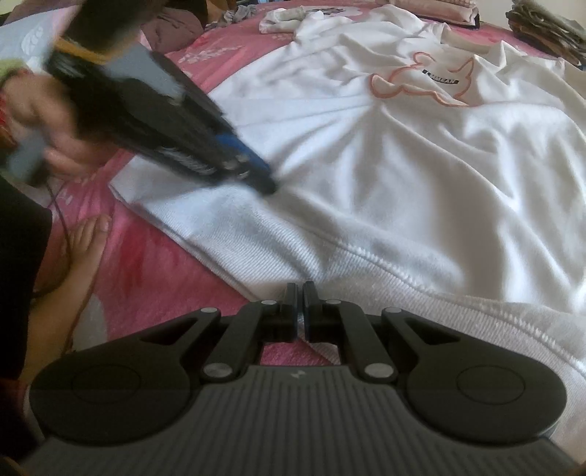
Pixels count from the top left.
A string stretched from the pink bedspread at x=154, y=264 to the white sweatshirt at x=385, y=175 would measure 190 millimeters.
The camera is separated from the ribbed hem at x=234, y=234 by 185 millimeters.
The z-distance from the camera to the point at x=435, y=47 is 330 millimeters.
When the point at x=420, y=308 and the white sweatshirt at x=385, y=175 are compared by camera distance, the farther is the white sweatshirt at x=385, y=175.
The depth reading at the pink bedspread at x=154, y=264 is 196 millimeters.
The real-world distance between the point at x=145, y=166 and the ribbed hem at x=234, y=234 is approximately 169 millimeters.
